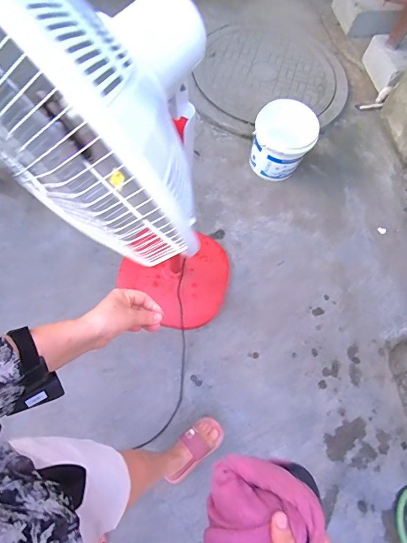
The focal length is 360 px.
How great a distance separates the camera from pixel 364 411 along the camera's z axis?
1300 millimetres

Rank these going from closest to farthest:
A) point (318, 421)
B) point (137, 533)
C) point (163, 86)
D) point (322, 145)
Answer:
point (163, 86) < point (137, 533) < point (318, 421) < point (322, 145)

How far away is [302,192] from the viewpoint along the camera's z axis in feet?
5.473

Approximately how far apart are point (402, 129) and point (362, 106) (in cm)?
25.5

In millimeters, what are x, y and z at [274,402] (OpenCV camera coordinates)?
(251, 460, 1274)

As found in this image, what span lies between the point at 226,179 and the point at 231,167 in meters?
0.074

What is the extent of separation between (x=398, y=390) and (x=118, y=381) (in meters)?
1.025

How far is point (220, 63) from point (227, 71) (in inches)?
2.68

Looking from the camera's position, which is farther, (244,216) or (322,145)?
(322,145)

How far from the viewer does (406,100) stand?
1.662m

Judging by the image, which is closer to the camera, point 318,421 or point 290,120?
point 318,421

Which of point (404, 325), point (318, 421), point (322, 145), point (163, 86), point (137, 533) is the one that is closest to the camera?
point (163, 86)

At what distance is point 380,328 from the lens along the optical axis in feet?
4.675

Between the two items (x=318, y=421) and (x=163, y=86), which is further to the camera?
(x=318, y=421)

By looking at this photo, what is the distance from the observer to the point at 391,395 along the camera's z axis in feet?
4.384

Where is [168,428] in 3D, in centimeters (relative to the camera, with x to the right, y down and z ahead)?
(-11.7, 52.5, 121.1)

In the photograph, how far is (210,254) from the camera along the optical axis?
1.441 m

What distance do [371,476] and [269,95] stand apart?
167.7cm

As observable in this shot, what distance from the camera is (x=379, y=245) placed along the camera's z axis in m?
1.584

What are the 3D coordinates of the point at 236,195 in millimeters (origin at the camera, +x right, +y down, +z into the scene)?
(150, -346, 1654)

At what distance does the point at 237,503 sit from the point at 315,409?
993mm

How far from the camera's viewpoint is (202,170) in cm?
170.8

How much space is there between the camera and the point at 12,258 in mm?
1473
